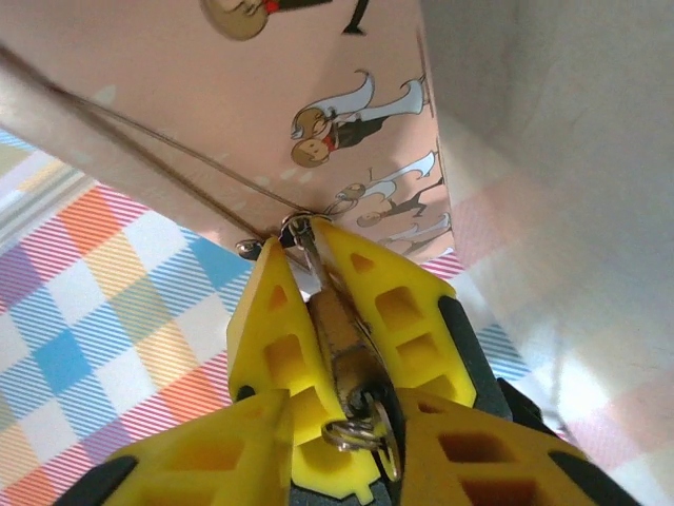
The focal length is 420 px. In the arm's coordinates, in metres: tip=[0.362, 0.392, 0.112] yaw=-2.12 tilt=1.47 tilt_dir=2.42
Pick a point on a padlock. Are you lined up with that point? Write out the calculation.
Padlock: pixel (339, 348)
Where the gripper would land if it went straight down: (338, 410)
Error right in the picture ~ -0.014 m
Error up in the picture ~ 0.001 m
Picture right, in the arm's axes = (cos(yaw), sin(yaw)) = (cos(-2.12), sin(-2.12)) = (-0.522, -0.853)
Picture up, in the arm's axes = (-sin(yaw), cos(yaw)) = (0.853, -0.522)
Move = error right * picture right + error up * picture up = -0.014 * (-0.522, -0.853) + 0.001 * (0.853, -0.522) = (0.008, 0.011) m
Goal = tip + move = (0.362, 0.392) + (0.008, 0.011) = (0.370, 0.403) m
Distance to move = sqrt(0.008**2 + 0.011**2) = 0.014 m
Lined up (within 0.02 m)? 0.014 < 0.02, so yes
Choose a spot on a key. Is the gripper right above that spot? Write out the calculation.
Key: pixel (368, 431)
Where the gripper would land if it went straight down: (338, 410)
Error right in the picture ~ 0.005 m
Error up in the picture ~ 0.003 m
Picture right, in the arm's axes = (cos(yaw), sin(yaw)) = (cos(-2.12), sin(-2.12)) = (-0.522, -0.853)
Picture up, in the arm's axes = (-sin(yaw), cos(yaw)) = (0.853, -0.522)
Move = error right * picture right + error up * picture up = 0.005 * (-0.522, -0.853) + 0.003 * (0.853, -0.522) = (0.000, -0.006) m
Goal = tip + move = (0.362, 0.392) + (0.000, -0.006) = (0.362, 0.386) m
Distance to move = sqrt(0.000**2 + (-0.006)**2) = 0.006 m
Lined up (within 0.02 m)? 0.006 < 0.02, so yes
